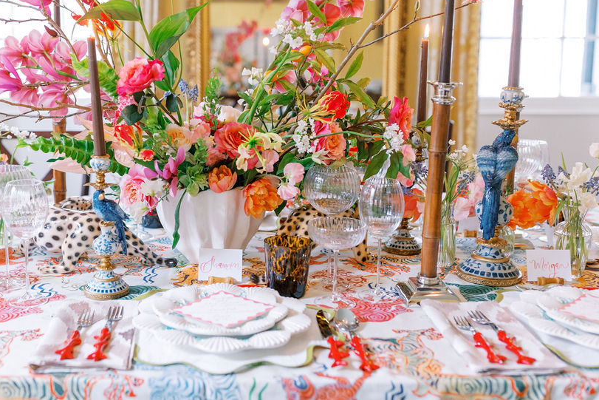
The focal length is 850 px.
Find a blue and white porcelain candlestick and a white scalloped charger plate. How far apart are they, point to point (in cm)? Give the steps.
Blue and white porcelain candlestick: pixel (495, 200), depth ≈ 151.1 cm
White scalloped charger plate: pixel (207, 329), depth ≈ 124.7 cm
Difference in the image plane ≈ 53.6 cm
Depth difference = 151.1 - 124.7 = 26.4 cm
Distance = sqrt(difference in the image plane^2 + depth difference^2) = sqrt(53.6^2 + 26.4^2) = 59.7 cm
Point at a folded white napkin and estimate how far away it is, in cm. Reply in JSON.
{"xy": [498, 347], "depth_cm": 125.2}
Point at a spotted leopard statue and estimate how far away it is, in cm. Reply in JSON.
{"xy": [83, 237], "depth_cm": 157.2}
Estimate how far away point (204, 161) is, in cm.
146.4
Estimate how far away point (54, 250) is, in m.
1.64
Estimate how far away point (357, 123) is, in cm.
155.5
